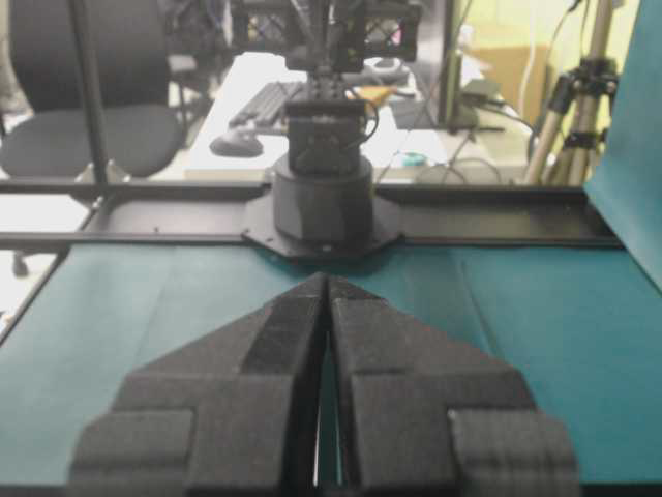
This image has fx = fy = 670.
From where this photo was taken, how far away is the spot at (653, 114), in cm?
71.5
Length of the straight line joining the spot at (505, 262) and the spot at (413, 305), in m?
0.148
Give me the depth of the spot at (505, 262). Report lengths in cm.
76.9
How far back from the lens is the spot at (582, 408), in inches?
22.1
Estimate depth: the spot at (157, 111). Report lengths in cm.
181.8
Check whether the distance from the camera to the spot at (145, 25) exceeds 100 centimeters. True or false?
True
